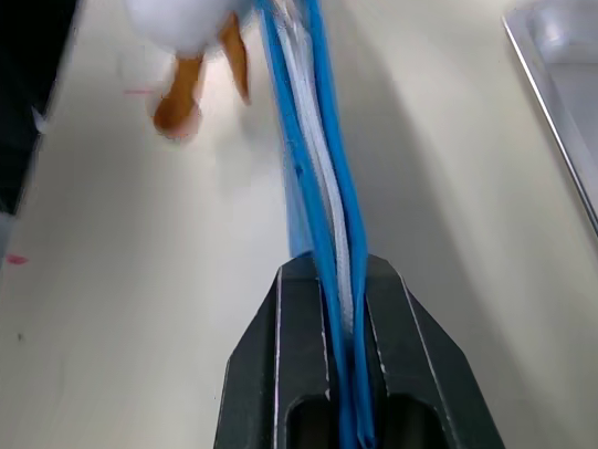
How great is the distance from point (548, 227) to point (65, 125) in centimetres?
22.6

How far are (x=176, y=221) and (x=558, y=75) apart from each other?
0.21m

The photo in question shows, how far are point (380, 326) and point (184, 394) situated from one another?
9.7cm

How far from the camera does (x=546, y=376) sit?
14.1 cm

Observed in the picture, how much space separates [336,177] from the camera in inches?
3.50

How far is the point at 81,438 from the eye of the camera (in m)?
0.13

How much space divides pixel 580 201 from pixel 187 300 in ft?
0.55

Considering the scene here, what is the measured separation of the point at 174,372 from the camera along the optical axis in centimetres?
14.4

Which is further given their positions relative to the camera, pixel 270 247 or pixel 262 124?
pixel 262 124

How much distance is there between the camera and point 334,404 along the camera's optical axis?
6.0 centimetres

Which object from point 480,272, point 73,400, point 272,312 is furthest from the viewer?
point 480,272

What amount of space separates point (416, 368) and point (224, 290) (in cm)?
11.0

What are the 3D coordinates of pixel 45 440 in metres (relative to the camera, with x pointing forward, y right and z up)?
(0.130, -0.079, -0.067)

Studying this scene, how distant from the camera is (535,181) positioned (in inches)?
7.48

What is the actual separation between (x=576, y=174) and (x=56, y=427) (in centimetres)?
21.8

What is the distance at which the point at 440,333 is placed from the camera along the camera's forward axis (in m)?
0.07

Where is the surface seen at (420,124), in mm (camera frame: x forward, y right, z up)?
(212, 58, 48)

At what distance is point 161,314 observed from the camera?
0.511 ft

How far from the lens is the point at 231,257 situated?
0.17m

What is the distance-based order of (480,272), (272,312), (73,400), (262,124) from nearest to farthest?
(272,312) → (73,400) → (480,272) → (262,124)

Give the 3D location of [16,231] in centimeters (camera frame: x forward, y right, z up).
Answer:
(17.6, -11.8, -0.3)

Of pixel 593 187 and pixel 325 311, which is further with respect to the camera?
pixel 593 187
